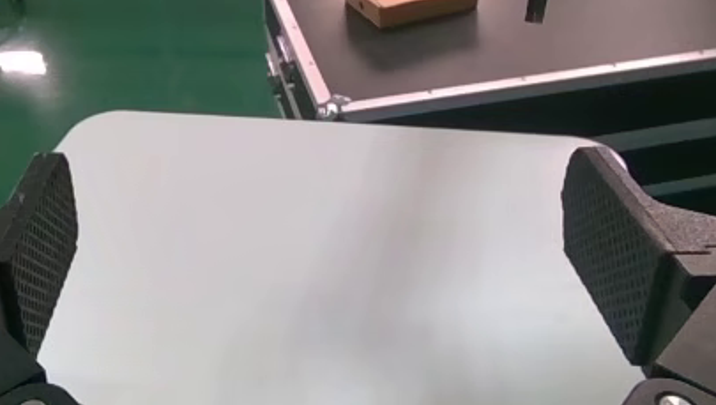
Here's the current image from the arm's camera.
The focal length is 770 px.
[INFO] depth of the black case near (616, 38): 153.1 centimeters
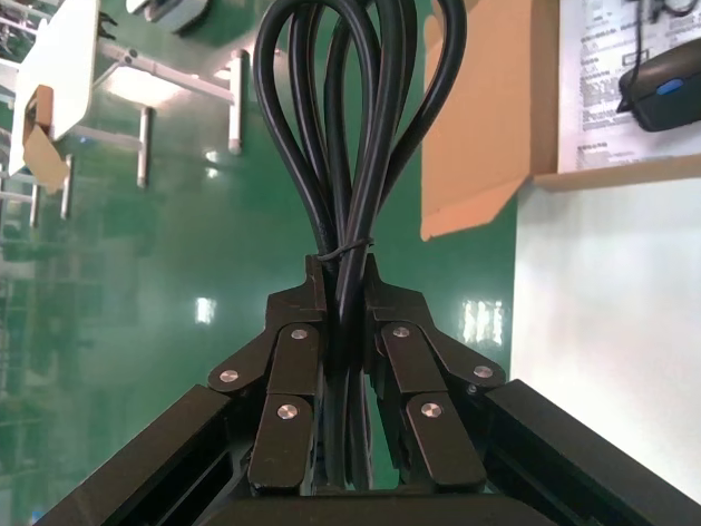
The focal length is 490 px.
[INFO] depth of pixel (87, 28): 83.1 centimeters
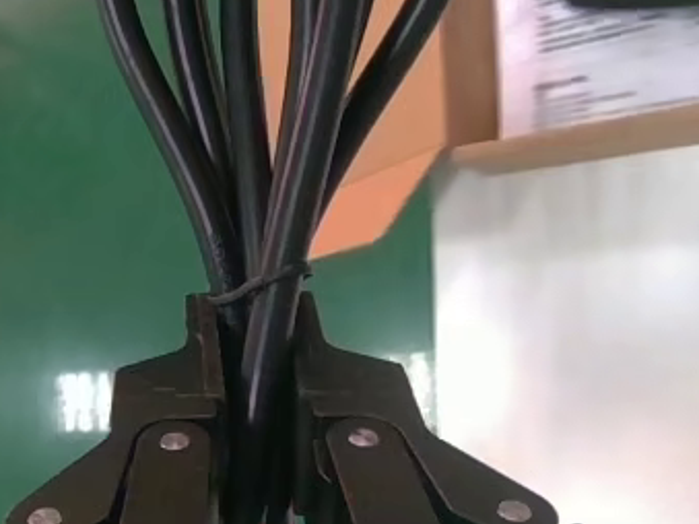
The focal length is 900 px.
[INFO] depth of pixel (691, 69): 43.1 centimeters
